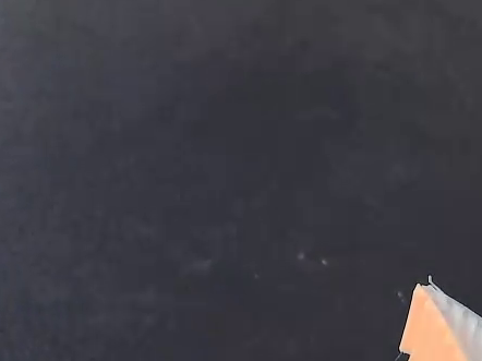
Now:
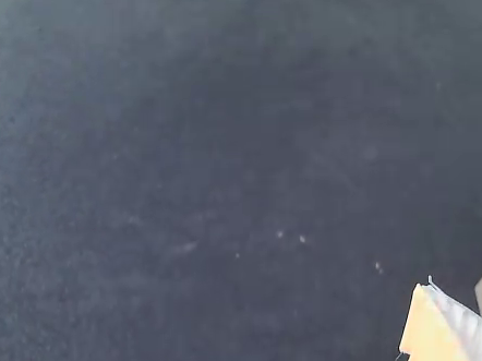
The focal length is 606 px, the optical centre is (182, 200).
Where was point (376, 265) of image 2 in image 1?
[398, 293]
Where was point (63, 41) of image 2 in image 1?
[81, 36]
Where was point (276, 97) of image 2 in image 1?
[300, 108]
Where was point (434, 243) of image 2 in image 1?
[454, 271]
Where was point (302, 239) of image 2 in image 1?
[323, 262]
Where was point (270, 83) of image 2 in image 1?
[295, 92]
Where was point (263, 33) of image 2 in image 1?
[288, 39]
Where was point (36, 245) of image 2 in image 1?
[44, 252]
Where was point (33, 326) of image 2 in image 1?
[37, 338]
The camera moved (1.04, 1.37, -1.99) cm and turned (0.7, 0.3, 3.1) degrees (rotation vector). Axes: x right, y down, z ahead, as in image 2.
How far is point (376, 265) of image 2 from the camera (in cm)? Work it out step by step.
In image 1: (398, 293)
Lens distortion: too large to triangulate
Depth by eye ~ 41.5 cm
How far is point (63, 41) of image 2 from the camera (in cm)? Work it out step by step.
In image 1: (81, 36)
Lens distortion: too large to triangulate
Depth by eye ~ 57.3 cm
